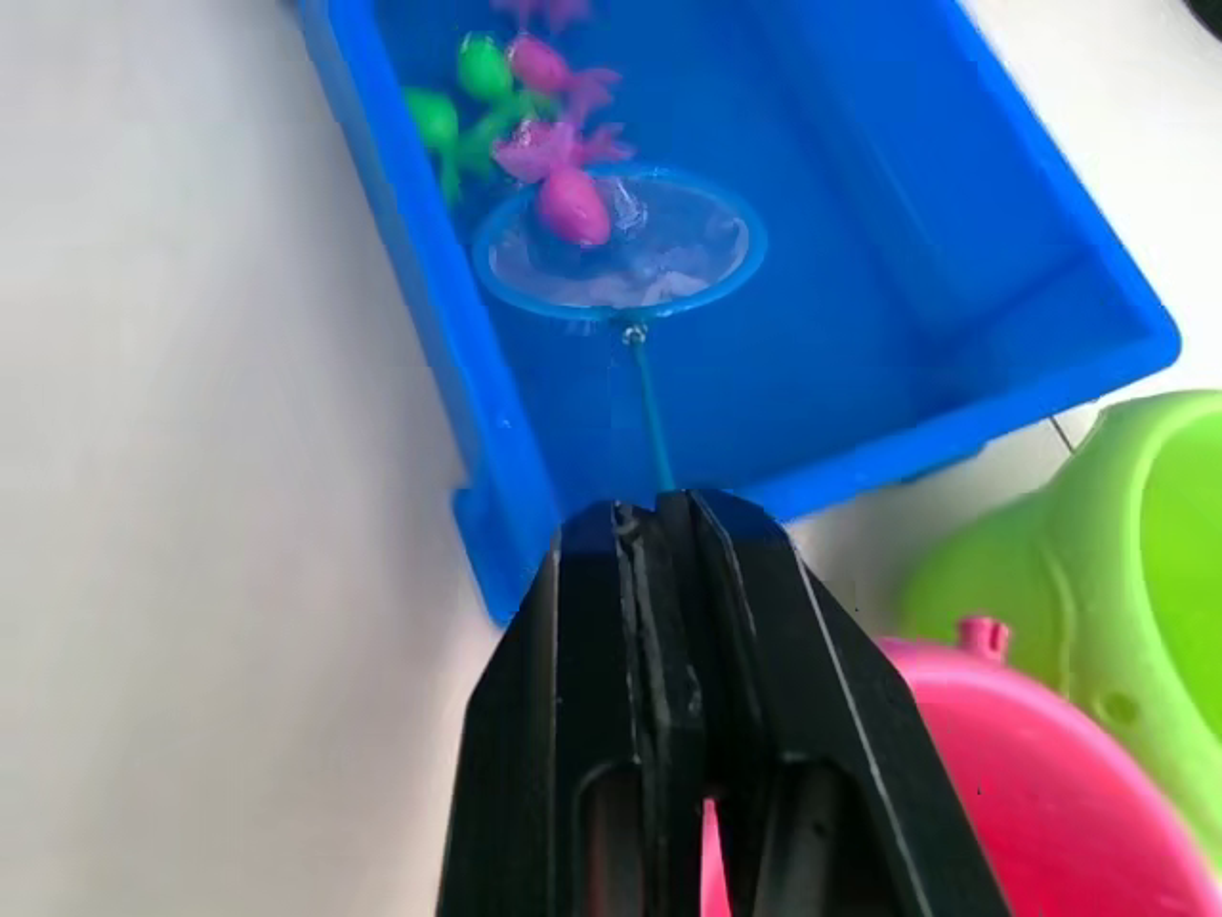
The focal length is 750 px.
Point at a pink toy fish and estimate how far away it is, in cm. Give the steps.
Position in the image: (537, 62)
Endpoints: (509, 56), (608, 101)
Size in pixels = sqrt((608 - 509)**2 + (101 - 56)**2) = 109 px
True size ~ 3.5 cm
Depth = focal length * true size / size in pixels = 750 * 3.5 / 109 = 24.1 cm
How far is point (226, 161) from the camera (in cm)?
23.6
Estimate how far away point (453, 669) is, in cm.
20.9
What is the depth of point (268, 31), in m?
0.252
